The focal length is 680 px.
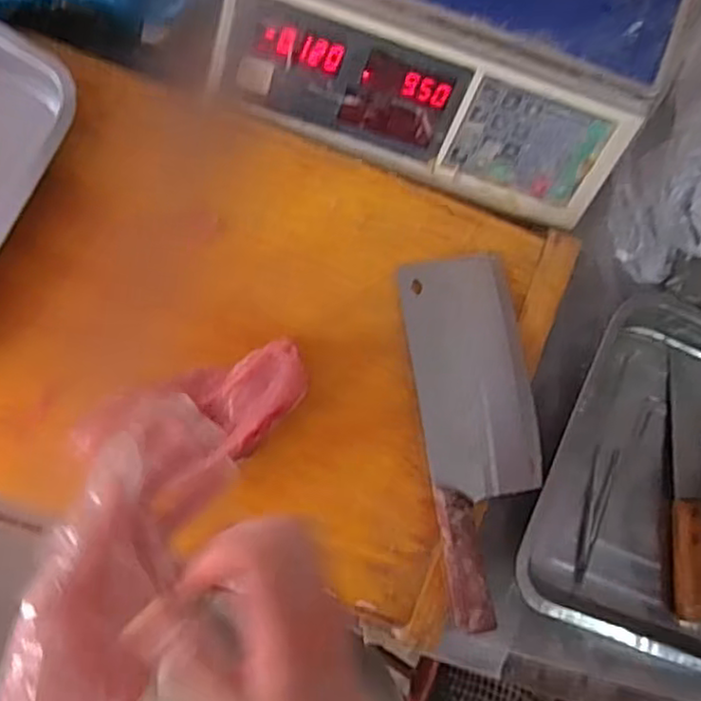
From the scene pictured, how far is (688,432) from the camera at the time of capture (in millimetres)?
664

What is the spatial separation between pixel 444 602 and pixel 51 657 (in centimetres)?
34.7

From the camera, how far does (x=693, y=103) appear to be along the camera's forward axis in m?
0.623

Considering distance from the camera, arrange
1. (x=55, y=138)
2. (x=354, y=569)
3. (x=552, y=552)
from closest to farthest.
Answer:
(x=55, y=138) → (x=354, y=569) → (x=552, y=552)

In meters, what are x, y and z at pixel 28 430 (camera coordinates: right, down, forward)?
(-0.267, 0.066, 0.528)

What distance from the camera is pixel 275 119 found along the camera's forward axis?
578mm

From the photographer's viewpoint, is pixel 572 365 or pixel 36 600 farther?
pixel 572 365

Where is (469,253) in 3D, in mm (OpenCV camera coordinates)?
(95, -77, 595)

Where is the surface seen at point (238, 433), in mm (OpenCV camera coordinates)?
(-86, 64, 500)

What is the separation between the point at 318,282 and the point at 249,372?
10.2cm

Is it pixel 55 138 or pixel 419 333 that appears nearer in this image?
pixel 55 138

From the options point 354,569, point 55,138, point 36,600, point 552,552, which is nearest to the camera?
point 36,600

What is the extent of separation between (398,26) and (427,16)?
21 millimetres

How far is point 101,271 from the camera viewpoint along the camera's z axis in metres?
0.541

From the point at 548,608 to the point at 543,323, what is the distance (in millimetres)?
245

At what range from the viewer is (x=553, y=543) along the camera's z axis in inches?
24.71

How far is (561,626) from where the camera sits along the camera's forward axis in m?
0.621

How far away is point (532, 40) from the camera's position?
53.9 centimetres

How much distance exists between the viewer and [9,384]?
525 mm

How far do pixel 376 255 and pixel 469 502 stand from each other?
0.216 meters

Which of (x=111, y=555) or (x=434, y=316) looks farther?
(x=434, y=316)

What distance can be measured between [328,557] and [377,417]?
0.400ft

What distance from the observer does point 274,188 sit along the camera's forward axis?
56.7 centimetres
